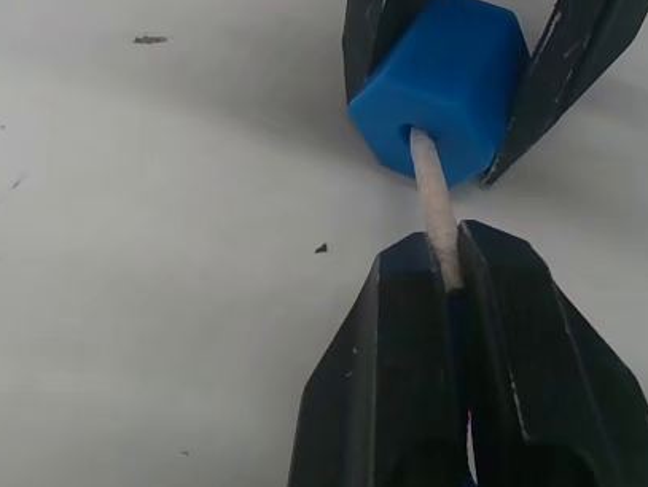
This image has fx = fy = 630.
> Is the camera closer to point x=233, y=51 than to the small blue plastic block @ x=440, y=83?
No
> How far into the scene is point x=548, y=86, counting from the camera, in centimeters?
10.7
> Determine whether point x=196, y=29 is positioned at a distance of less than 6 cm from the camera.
No
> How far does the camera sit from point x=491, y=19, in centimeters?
11.9
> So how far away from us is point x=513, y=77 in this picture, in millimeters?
118
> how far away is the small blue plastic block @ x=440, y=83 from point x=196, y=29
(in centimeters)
6.7
